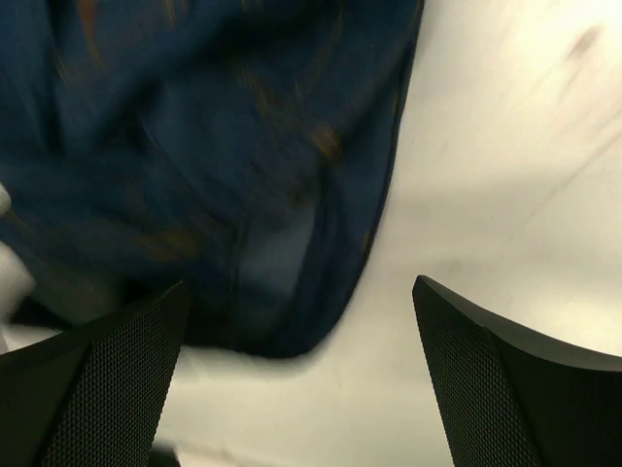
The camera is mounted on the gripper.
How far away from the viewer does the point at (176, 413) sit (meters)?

About 0.386 m from the camera.

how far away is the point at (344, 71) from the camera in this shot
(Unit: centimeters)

Around 18.7 cm.

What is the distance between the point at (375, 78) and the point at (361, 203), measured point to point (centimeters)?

Approximately 6.8 cm.

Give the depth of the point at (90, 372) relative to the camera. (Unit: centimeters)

Depth: 8.1 cm.

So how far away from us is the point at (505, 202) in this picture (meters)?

Roughly 0.190 m from the viewpoint.

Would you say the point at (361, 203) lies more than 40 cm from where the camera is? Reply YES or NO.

NO

